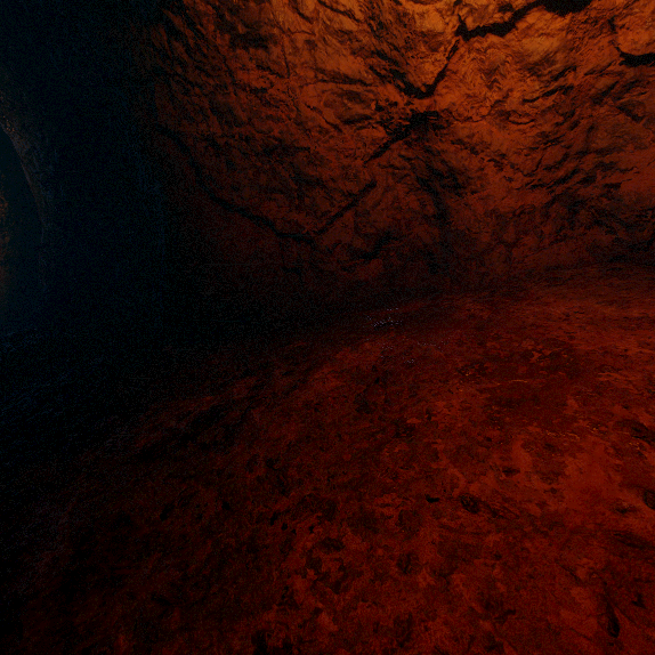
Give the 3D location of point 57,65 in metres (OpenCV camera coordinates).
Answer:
(-3.61, -3.50, 4.64)

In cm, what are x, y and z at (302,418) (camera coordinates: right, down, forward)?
(-15, 55, 223)

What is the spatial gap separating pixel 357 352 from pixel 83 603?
213cm

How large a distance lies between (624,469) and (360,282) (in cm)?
292

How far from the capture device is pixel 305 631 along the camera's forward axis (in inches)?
48.4

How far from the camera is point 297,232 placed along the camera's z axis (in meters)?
4.23

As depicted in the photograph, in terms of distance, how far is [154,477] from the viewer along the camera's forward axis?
6.53 ft

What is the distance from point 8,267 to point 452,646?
8.07 metres

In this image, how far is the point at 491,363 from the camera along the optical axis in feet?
7.69

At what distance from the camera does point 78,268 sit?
568 cm

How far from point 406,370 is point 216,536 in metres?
1.50

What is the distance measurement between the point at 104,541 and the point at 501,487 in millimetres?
1769

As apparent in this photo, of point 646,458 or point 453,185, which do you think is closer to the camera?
point 646,458

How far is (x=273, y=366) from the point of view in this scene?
3.02 m

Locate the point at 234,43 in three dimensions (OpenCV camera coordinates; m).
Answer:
(-0.95, -2.90, 3.60)

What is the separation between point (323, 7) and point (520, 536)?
168 inches

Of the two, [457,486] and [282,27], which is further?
[282,27]

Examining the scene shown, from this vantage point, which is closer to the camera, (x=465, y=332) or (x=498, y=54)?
(x=465, y=332)

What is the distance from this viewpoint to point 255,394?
2598mm

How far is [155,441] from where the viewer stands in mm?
2310

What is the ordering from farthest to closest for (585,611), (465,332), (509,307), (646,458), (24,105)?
(24,105)
(509,307)
(465,332)
(646,458)
(585,611)

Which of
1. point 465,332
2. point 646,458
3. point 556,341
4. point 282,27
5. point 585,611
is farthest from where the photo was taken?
point 282,27

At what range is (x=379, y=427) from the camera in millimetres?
2107
